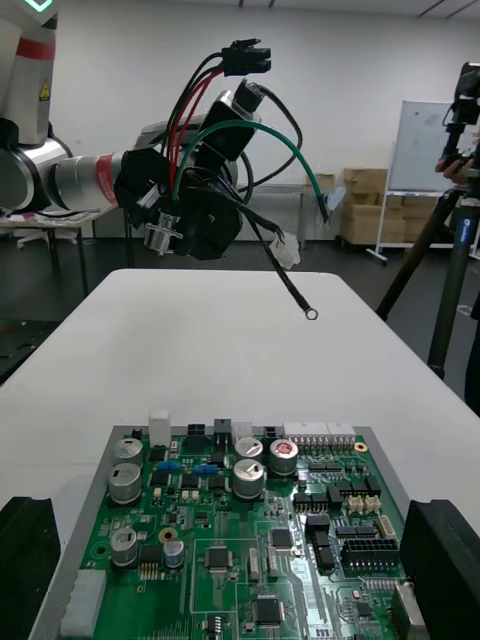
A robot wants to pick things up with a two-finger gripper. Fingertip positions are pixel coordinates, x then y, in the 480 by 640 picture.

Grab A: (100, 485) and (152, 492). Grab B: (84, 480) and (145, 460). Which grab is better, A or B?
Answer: A

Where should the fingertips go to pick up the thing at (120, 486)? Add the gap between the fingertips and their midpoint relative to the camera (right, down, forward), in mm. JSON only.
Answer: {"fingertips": [[89, 497], [160, 481]], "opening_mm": 40, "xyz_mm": [-63, 97, 225]}

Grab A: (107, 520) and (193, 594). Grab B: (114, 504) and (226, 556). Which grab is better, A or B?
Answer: A

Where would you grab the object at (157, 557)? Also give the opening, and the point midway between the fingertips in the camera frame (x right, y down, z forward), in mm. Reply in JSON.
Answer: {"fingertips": [[106, 515], [190, 607]], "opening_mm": 67, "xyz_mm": [-44, 114, 189]}

